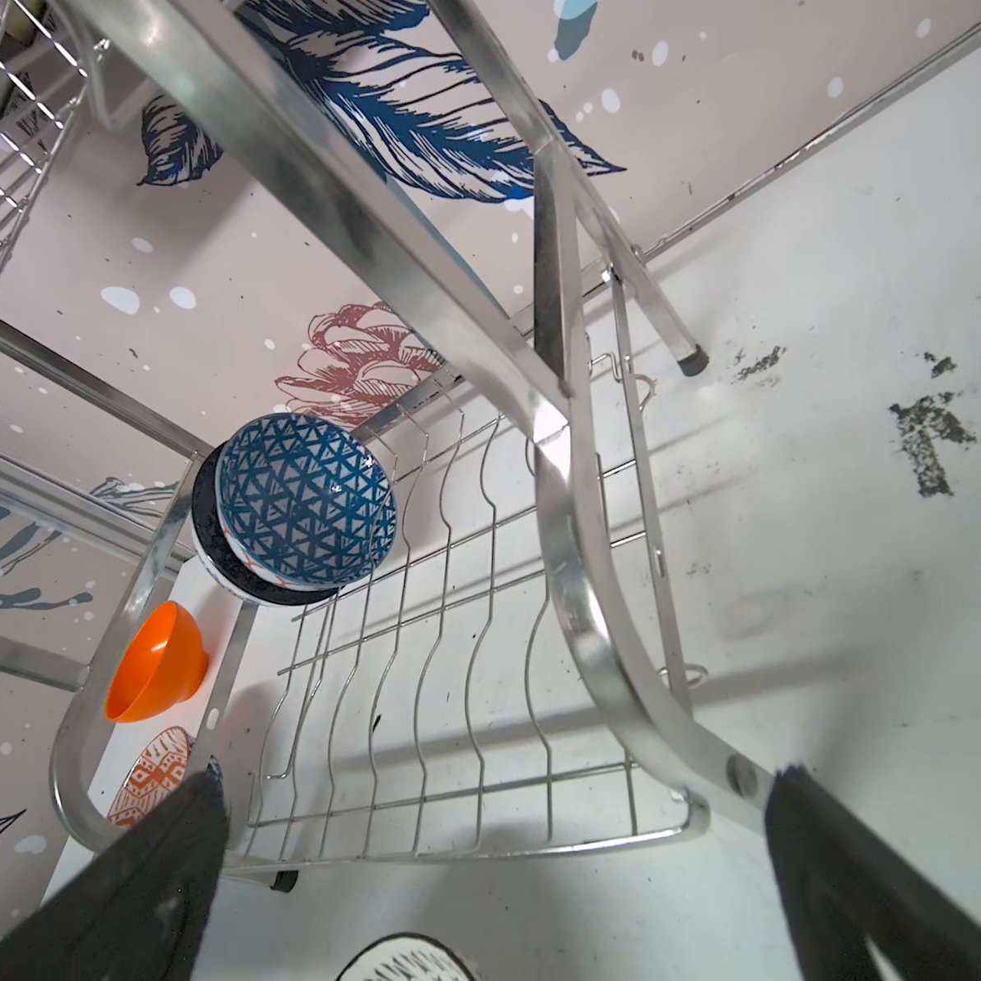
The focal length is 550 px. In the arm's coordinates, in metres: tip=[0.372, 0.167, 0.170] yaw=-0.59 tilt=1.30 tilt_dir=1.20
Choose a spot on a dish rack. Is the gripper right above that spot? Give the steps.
Dish rack: pixel (441, 747)
Spot straight below the gripper: (778, 913)
Error right in the picture ≈ -0.160 m
Error up in the picture ≈ 0.086 m
Picture right, in the arm's axes = (cos(yaw), sin(yaw)) = (cos(-0.59), sin(-0.59)) = (0.831, -0.556)
Picture up, in the arm's axes = (-sin(yaw), cos(yaw)) = (0.556, 0.831)
Move = error right × picture right + error up × picture up = -0.160 × (0.831, -0.556) + 0.086 × (0.556, 0.831) = (-0.085, 0.160) m
New position = tip + move = (0.372, 0.167) + (-0.085, 0.160) = (0.287, 0.327) m
Length of the move = √((-0.085)² + 0.160²) = 0.181 m
Lined up (within 0.02 m)? 0.181 ≥ 0.02, so no
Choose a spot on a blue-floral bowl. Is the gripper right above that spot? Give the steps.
Blue-floral bowl: pixel (305, 502)
Spot straight below the gripper: (778, 913)
Error right in the picture ≈ -0.225 m
Error up in the picture ≈ 0.236 m
Picture right, in the arm's axes = (cos(yaw), sin(yaw)) = (cos(-0.59), sin(-0.59)) = (0.831, -0.556)
Picture up, in the arm's axes = (-sin(yaw), cos(yaw)) = (0.556, 0.831)
Move = error right × picture right + error up × picture up = -0.225 × (0.831, -0.556) + 0.236 × (0.556, 0.831) = (-0.056, 0.321) m
New position = tip + move = (0.372, 0.167) + (-0.056, 0.321) = (0.316, 0.488) m
Length of the move = √((-0.056)² + 0.321²) = 0.326 m
Lined up (within 0.02 m)? 0.326 ≥ 0.02, so no
